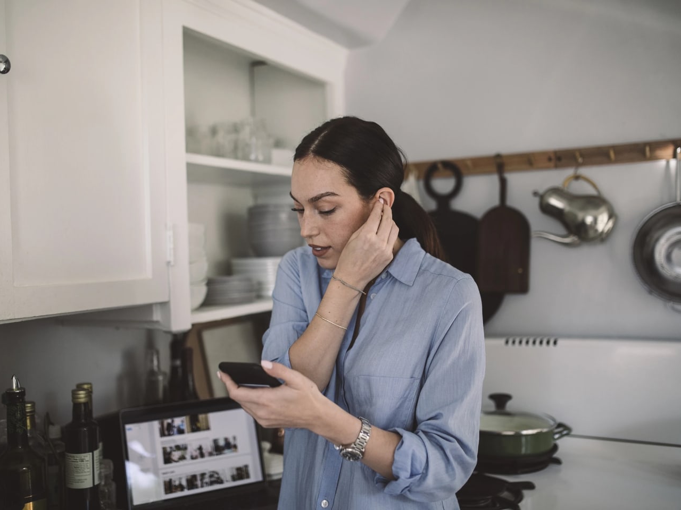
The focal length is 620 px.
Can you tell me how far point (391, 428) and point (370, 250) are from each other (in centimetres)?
34

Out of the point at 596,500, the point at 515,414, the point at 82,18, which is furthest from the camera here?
the point at 515,414

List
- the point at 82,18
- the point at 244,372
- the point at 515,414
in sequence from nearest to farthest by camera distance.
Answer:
the point at 244,372 → the point at 82,18 → the point at 515,414

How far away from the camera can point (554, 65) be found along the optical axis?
6.64 ft

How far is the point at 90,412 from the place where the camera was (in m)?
1.36

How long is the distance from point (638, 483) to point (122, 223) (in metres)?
1.44

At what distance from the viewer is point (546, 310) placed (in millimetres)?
2042

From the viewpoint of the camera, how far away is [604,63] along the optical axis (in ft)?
6.40

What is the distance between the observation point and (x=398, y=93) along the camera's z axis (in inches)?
91.2

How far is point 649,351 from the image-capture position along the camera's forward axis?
5.90ft

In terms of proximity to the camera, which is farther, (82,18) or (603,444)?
(603,444)

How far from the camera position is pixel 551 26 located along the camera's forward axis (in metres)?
2.03

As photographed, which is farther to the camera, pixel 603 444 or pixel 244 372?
pixel 603 444

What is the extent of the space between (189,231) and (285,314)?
464 mm

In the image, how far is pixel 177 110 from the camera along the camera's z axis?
1.52m

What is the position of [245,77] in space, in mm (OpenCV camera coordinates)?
(-333, -621, 2149)

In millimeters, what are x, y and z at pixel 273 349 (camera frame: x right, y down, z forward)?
(-138, 195, 1269)

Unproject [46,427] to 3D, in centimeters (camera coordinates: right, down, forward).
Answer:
(-69, 41, 143)

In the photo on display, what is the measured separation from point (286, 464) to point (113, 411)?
0.69 metres

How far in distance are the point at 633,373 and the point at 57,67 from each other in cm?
170

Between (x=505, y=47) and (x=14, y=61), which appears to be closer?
(x=14, y=61)

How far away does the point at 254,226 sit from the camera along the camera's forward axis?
6.61 ft

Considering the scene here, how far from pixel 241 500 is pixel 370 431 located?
2.14 feet
